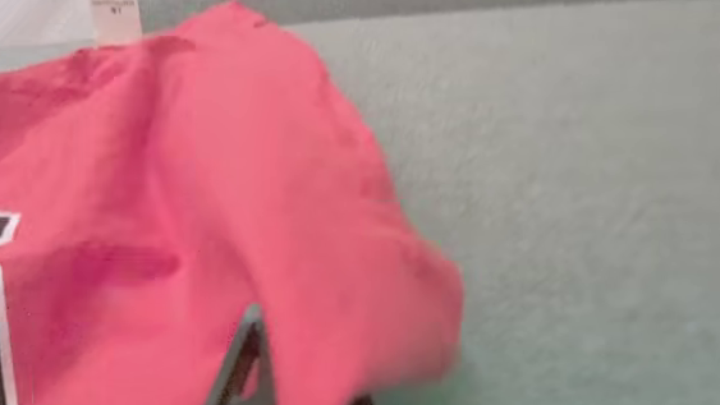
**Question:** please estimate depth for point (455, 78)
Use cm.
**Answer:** 24.7 cm

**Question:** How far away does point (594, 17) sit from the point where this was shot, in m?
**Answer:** 0.271 m

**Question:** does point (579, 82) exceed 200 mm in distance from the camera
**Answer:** yes

